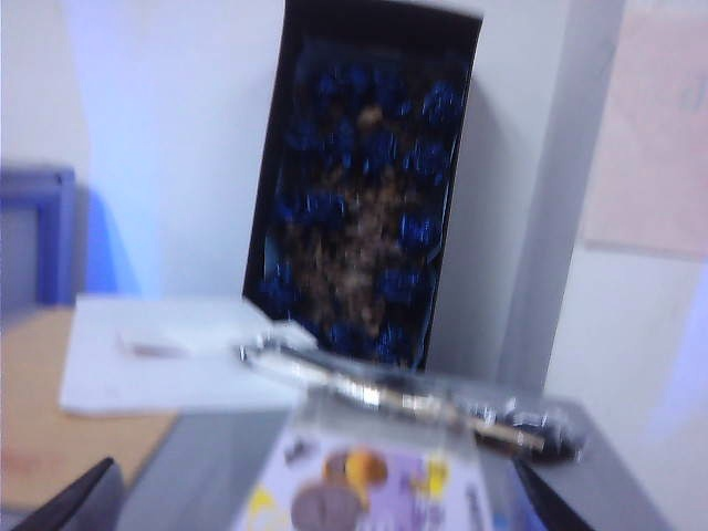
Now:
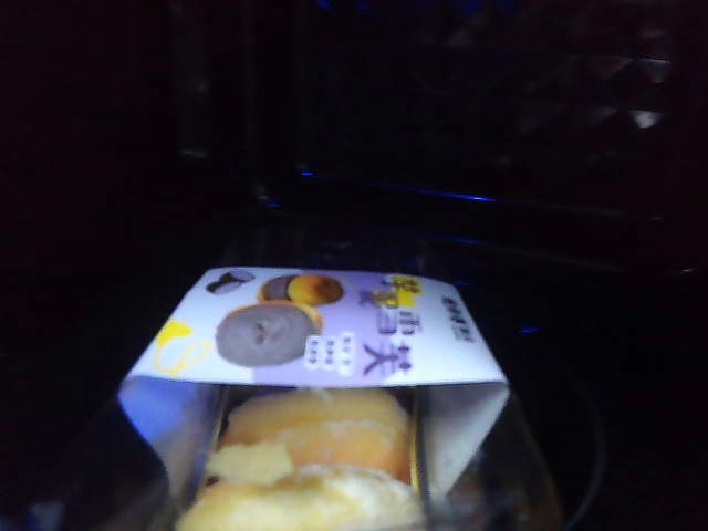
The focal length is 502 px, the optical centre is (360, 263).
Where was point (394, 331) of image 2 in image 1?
moved
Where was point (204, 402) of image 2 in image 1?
out of view
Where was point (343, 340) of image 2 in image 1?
moved
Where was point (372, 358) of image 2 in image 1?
out of view
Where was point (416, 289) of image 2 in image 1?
moved
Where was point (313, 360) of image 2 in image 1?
out of view
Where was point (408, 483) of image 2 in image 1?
out of view
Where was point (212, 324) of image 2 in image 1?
moved
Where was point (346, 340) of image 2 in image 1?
moved
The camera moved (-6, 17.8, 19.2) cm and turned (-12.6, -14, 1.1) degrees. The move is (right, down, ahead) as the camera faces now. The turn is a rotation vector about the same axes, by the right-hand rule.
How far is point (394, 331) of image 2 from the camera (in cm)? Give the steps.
In image 1: it moved, so can't triangulate
Depth by eye: about 9.3 cm
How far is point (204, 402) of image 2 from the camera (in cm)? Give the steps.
In image 1: out of view, so can't triangulate
Depth by eye: about 8.6 cm
